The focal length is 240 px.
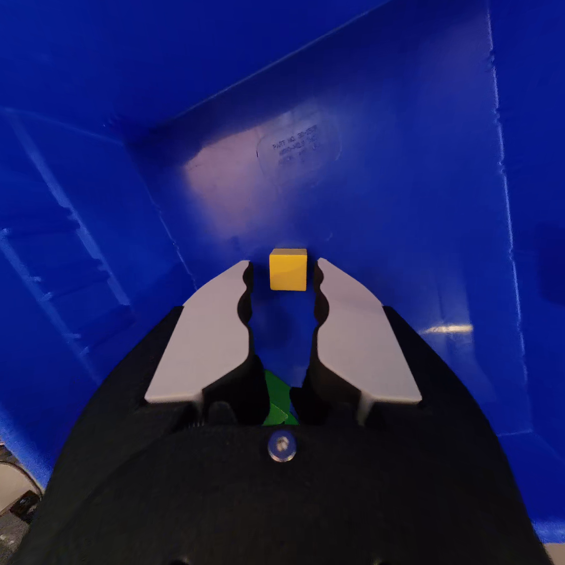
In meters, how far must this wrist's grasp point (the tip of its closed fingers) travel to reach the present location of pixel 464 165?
0.106

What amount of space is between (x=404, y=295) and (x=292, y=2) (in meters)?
0.143

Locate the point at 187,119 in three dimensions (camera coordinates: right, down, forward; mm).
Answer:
(-51, -88, 128)

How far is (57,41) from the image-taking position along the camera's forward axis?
73mm

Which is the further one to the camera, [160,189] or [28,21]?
[160,189]

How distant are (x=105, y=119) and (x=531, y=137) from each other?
0.190 m

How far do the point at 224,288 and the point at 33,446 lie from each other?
0.075 m

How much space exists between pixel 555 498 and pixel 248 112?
10.65 inches

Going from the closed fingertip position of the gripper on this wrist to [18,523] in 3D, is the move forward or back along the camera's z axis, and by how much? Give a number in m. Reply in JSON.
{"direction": "forward", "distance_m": 0.192}

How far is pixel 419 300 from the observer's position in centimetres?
14.4

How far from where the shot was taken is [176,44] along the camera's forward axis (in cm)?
8.7

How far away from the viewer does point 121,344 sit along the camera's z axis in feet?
0.345

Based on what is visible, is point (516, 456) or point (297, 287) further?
point (516, 456)

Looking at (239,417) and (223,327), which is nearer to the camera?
(223,327)

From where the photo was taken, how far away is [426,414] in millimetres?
58

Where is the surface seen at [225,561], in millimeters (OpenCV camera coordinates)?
(-9, 42, 36)

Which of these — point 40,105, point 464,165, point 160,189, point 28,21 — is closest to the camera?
point 28,21

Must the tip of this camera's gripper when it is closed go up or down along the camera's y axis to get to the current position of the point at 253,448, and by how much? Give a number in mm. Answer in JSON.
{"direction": "down", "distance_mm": 44}

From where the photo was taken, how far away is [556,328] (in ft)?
0.390

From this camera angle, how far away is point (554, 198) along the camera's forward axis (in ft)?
0.327

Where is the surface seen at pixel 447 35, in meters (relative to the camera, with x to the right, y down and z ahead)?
(0.073, -0.109, 0.105)

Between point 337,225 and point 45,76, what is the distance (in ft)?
0.433

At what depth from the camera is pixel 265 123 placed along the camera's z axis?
12.4 centimetres

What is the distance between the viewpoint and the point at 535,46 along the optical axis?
0.290ft

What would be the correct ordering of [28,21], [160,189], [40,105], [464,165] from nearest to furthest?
1. [28,21]
2. [40,105]
3. [464,165]
4. [160,189]

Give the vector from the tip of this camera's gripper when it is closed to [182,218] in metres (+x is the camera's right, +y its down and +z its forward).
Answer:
(-0.062, -0.028, 0.002)

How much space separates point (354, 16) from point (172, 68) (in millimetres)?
83
